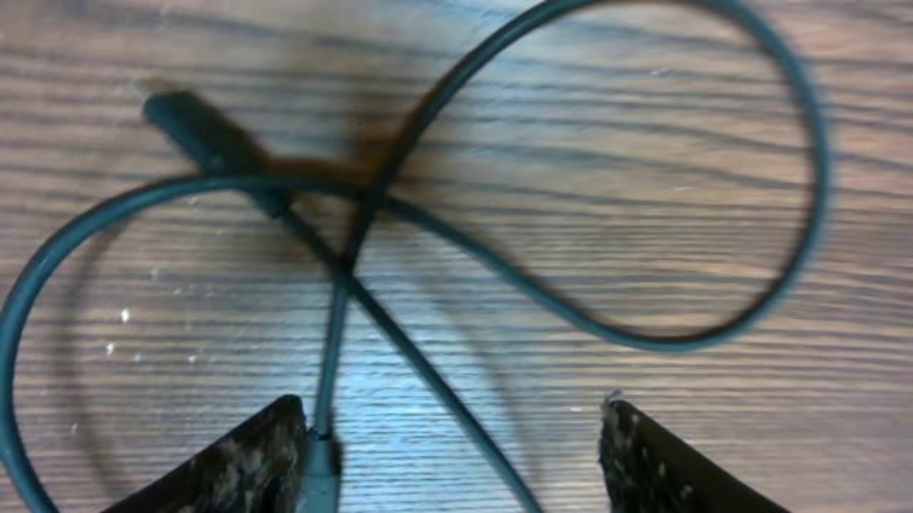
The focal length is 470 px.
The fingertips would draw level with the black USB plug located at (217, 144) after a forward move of 3.8 centimetres.
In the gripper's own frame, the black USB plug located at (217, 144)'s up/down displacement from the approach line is 4.8 centimetres up.
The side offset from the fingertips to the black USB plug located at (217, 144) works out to 5.6 centimetres to the left.
